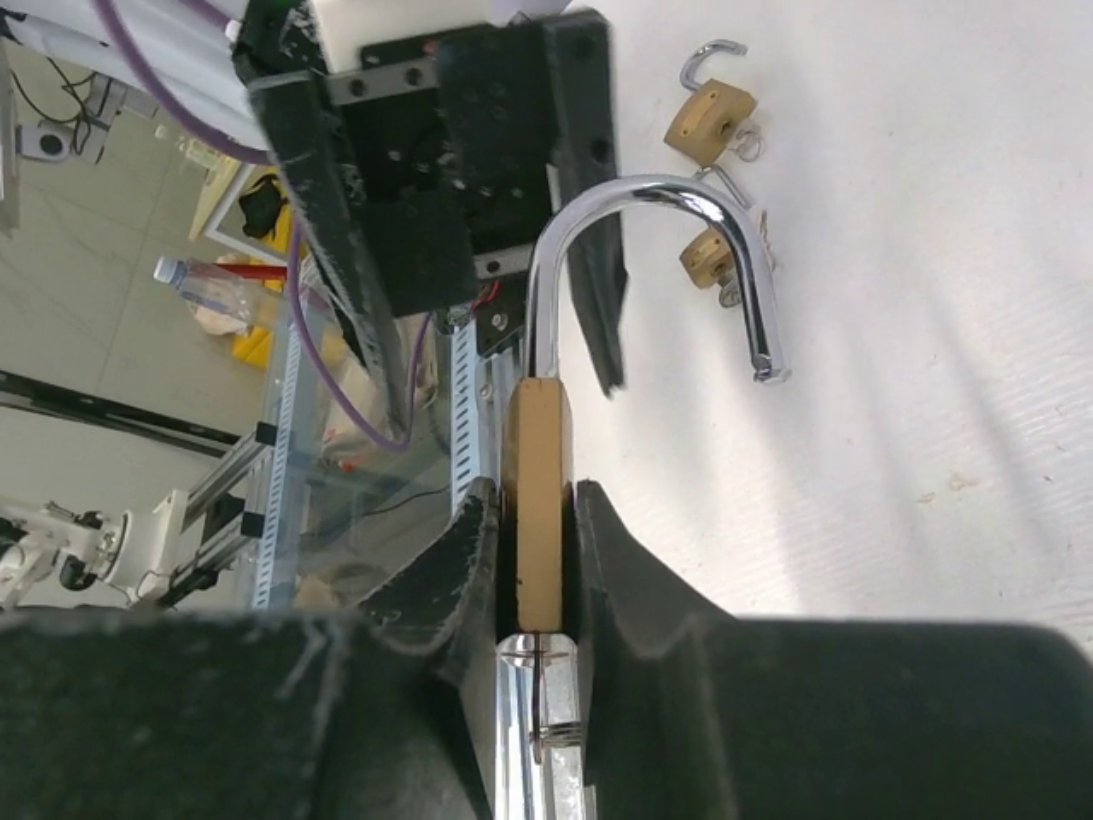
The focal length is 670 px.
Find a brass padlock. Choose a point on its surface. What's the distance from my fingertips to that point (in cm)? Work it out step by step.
Where the fingertips would meet: pixel (542, 493), depth: about 14.9 cm
Brass padlock: pixel (537, 456), depth: about 12.7 cm
Forward = object depth - fingertip depth = 12.7 - 14.9 = -2.2 cm
Right of the fingertips: about -0.1 cm
Down from the fingertips: about -1.0 cm
Total distance = sqrt(forward^2 + right^2 + down^2) = sqrt((-2.2)^2 + (-0.1)^2 + (-1.0)^2) = 2.4 cm
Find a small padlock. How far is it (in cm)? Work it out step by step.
Location: (714, 111)
Edges: (685, 153), (734, 87)
Size in pixels = sqrt((734 - 685)^2 + (153 - 87)^2) = 82 px
True size: about 4.7 cm
Depth = focal length * true size / size in pixels = 670 * 4.7 / 82 = 38.4 cm
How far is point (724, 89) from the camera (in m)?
0.403
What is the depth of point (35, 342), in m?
2.346
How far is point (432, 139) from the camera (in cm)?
25.0
